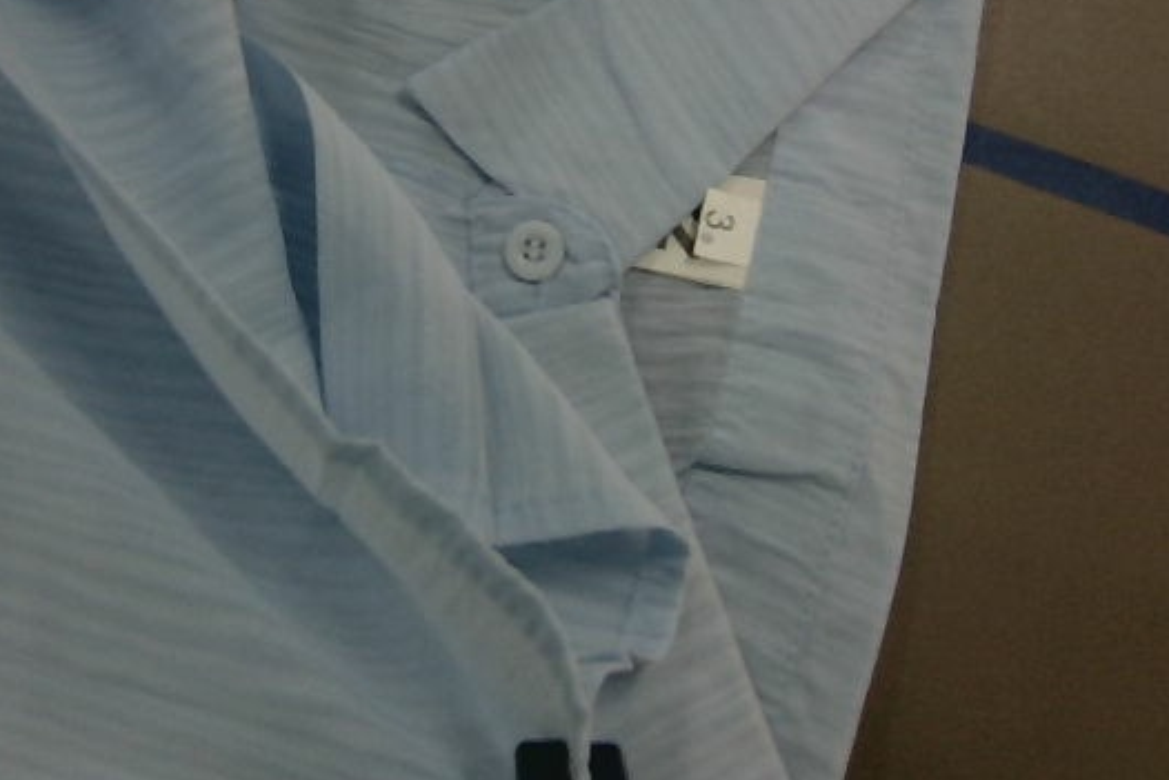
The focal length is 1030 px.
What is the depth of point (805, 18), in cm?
22.4
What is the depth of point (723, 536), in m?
0.20
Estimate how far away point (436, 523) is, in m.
0.18
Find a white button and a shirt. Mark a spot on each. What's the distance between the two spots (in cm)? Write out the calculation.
White button: at (534, 252), depth ≈ 21.1 cm
Shirt: at (252, 83), depth ≈ 21.3 cm
Offset in the image plane ≈ 6.8 cm
Depth offset = 21.3 - 21.1 = 0.2 cm
Total distance = √(offset in the image plane² + depth offset²) = √(6.8² + 0.2²) = 6.8 cm
